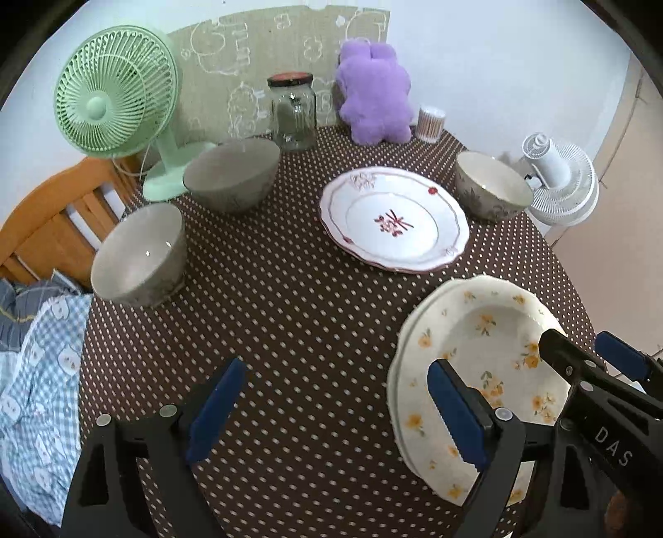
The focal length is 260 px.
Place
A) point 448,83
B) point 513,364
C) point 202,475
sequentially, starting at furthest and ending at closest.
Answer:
point 448,83
point 513,364
point 202,475

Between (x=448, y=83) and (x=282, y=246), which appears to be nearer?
(x=282, y=246)

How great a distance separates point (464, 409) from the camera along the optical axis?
0.072 metres

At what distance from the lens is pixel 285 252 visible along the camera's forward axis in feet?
0.905

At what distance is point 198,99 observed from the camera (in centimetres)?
33.9

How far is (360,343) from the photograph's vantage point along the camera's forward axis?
22.4cm

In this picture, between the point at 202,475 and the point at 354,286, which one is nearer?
the point at 202,475

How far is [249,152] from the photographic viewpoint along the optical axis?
298 millimetres

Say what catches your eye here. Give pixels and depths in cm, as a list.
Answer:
- dotted worktop [289, 311]: 23.9 cm
- yellow-flowered plates [476, 352]: 19.7 cm

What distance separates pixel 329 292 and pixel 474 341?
14.6 centimetres

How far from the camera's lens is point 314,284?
25.5cm

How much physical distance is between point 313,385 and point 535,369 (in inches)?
8.50

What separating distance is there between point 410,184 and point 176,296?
32.1cm

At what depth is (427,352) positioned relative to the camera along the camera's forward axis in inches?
6.97

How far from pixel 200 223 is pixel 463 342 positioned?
33.9 centimetres

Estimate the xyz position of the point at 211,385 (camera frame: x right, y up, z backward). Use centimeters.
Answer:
(-4.6, -3.7, -8.2)

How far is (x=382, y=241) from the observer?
0.912 feet

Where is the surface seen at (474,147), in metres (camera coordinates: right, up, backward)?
(0.405, 0.405, -0.574)
